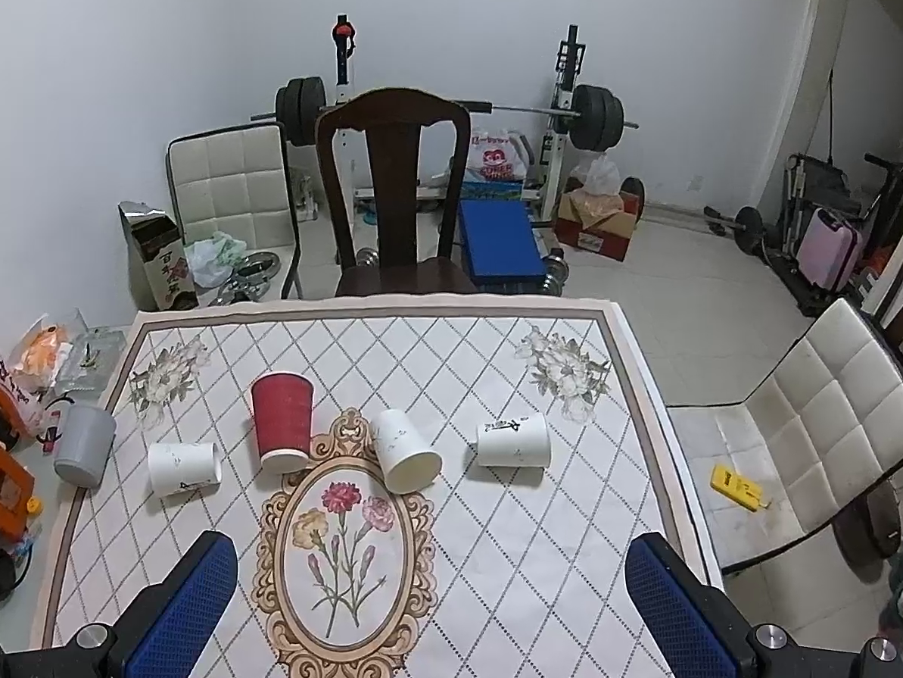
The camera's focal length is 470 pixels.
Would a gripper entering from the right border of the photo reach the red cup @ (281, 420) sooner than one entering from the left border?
No.
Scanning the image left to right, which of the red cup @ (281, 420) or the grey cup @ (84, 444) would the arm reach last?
The red cup.
